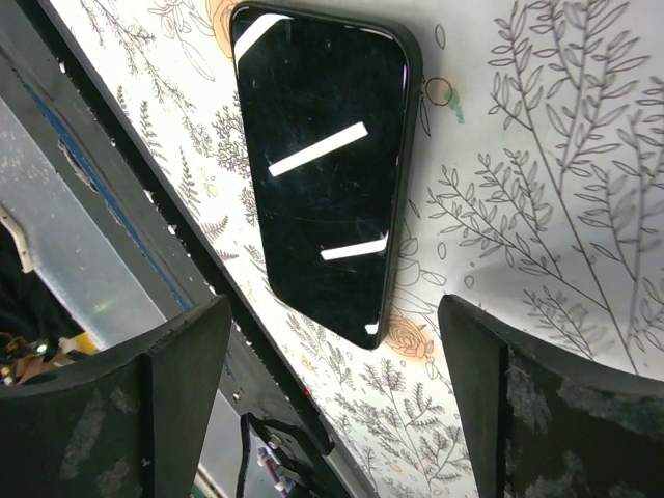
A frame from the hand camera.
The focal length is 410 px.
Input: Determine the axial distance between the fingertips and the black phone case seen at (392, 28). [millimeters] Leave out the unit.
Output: 33
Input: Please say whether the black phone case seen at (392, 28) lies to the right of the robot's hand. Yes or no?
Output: yes
